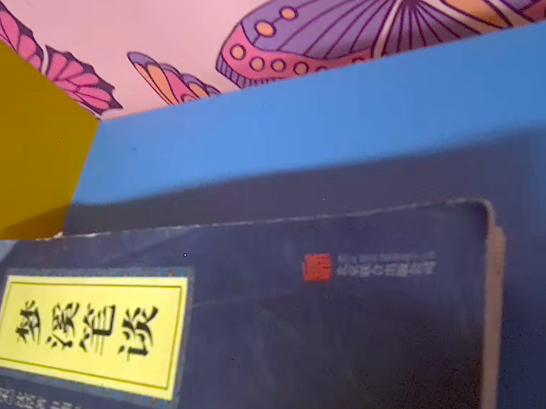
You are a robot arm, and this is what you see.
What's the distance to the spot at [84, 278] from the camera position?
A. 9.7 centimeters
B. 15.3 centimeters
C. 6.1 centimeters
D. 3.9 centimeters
B. 15.3 centimeters
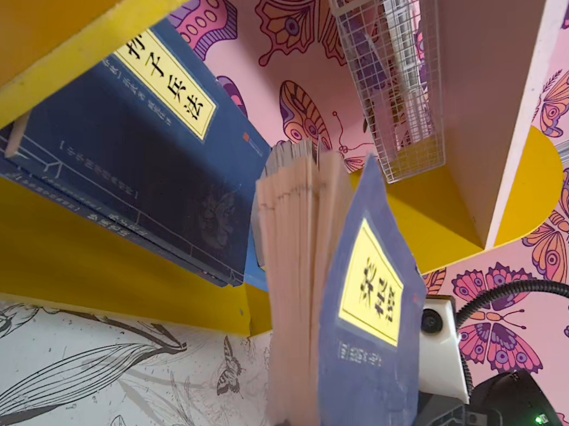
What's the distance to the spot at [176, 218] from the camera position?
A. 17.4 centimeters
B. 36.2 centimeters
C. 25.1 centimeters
C. 25.1 centimeters
